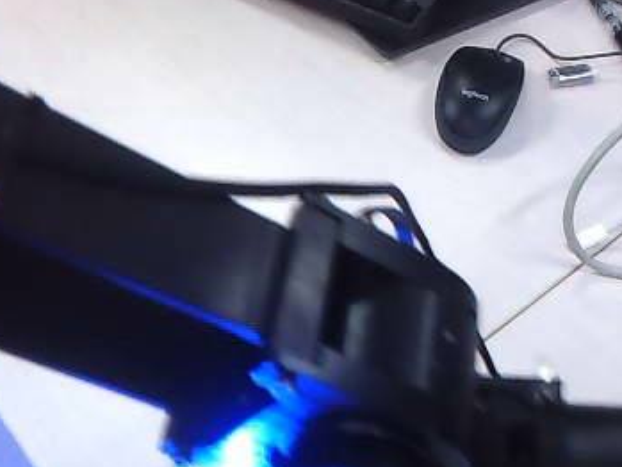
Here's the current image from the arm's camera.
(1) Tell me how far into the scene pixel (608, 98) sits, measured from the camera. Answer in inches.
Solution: 24.9
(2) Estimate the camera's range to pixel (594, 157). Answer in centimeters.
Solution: 58.0
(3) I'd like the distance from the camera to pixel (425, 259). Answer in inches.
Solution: 7.7
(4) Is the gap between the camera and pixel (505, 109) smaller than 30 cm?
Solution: No.
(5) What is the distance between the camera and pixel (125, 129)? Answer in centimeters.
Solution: 61.4
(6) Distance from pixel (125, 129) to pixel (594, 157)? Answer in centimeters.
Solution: 34.2
